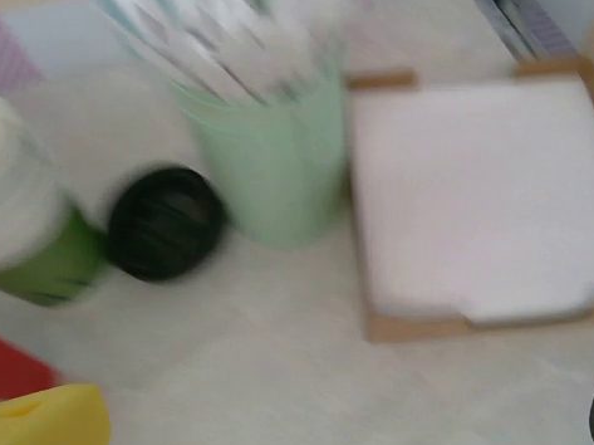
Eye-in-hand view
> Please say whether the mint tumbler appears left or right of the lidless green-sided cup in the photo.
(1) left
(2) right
(2)
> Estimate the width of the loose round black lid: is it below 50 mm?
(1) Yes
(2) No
(2)
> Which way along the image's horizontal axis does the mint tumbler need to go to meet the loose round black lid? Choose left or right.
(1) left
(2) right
(1)
